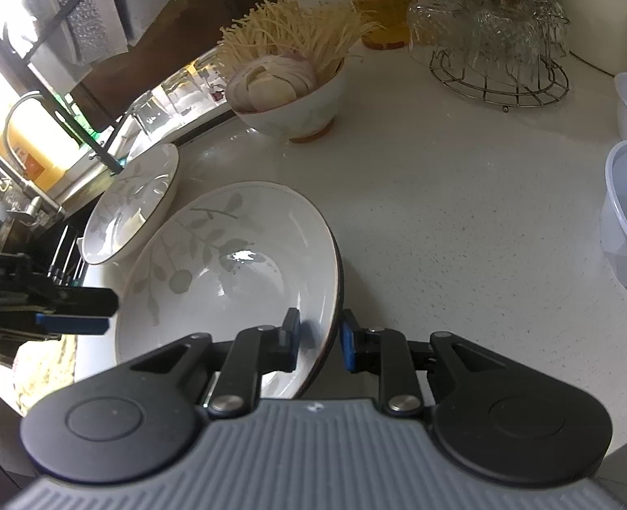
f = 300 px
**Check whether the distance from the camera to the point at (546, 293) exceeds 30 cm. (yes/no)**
no

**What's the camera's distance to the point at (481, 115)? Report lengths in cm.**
Looks like 22.8 cm.

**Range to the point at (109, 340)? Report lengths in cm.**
26.3 cm from the camera.

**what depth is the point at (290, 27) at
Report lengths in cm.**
The camera is 23.6 cm from the point at (290, 27).

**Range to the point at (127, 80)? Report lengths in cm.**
The point at (127, 80) sits about 35.5 cm away.

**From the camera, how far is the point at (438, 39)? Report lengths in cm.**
Close to 21.4 cm.

